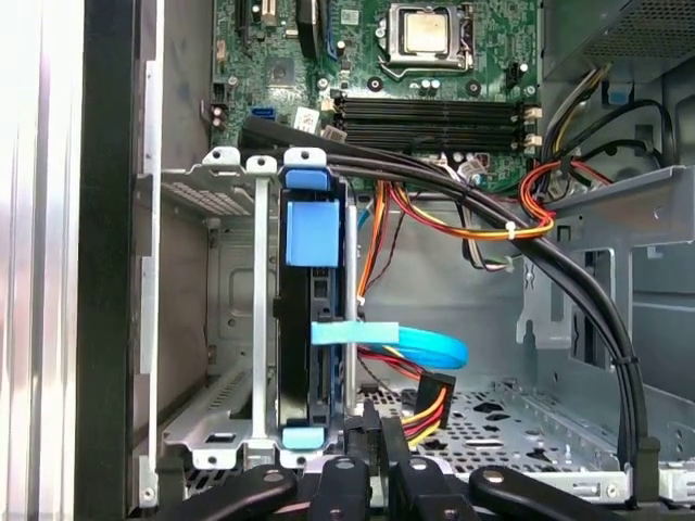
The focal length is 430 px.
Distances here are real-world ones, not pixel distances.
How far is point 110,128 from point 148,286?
6.0 cm

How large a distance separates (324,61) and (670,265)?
26.8cm

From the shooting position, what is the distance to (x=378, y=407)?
284mm

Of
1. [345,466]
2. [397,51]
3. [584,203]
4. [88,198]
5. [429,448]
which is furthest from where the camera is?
[397,51]

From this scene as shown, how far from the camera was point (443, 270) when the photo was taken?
338 mm

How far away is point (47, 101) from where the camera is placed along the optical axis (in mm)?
326

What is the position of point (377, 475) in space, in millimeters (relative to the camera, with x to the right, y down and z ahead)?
(9, 65, 132)

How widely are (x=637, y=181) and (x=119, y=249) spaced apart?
9.33 inches

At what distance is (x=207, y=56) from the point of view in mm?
305

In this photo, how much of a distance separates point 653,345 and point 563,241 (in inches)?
3.33

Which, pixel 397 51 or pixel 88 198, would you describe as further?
pixel 397 51

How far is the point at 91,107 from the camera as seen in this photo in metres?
0.156

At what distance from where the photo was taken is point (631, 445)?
0.636ft

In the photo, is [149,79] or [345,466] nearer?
[345,466]

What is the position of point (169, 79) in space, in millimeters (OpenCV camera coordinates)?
(-94, -98, 225)

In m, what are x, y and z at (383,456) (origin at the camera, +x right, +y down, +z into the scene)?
(0.011, 0.057, 0.128)

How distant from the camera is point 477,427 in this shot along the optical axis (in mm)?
251

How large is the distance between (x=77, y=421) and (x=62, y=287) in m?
0.211

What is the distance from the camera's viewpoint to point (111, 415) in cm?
15.5

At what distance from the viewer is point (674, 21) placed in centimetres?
26.0

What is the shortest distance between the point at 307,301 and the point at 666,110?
33.1 cm

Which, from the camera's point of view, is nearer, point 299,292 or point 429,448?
point 299,292

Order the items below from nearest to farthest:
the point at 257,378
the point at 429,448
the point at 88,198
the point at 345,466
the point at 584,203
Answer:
1. the point at 345,466
2. the point at 88,198
3. the point at 257,378
4. the point at 429,448
5. the point at 584,203
